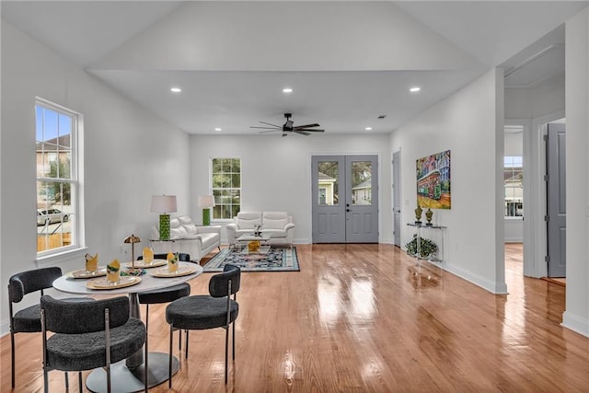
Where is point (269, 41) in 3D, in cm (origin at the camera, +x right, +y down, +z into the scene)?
(-33, -201, 456)

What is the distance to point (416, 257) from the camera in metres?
6.46

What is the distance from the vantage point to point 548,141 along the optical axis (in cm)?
544

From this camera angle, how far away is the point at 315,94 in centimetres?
567

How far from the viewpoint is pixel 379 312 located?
3863 mm

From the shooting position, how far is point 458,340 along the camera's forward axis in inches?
121

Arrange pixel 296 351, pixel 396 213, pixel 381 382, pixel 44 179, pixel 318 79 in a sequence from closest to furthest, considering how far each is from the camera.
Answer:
pixel 381 382 → pixel 296 351 → pixel 44 179 → pixel 318 79 → pixel 396 213

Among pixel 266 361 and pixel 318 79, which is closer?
pixel 266 361

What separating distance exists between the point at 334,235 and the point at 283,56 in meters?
5.76

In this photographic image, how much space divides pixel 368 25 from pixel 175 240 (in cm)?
465

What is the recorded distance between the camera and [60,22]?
146 inches

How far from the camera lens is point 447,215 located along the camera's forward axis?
5871mm

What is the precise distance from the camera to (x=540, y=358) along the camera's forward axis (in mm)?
2730

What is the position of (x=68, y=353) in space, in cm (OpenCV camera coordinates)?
(-119, 83, 184)

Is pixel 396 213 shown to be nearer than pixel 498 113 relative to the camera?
No

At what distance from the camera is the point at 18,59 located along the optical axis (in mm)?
3498

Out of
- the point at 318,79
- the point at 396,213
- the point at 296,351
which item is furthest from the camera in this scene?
the point at 396,213

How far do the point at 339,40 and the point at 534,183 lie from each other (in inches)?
149

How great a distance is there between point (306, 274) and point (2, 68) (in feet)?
15.0

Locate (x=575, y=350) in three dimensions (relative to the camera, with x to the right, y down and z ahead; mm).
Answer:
(2314, 1265, 2883)

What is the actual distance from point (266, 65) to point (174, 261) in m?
3.03

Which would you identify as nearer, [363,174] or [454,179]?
[454,179]

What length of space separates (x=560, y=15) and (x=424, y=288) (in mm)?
3454
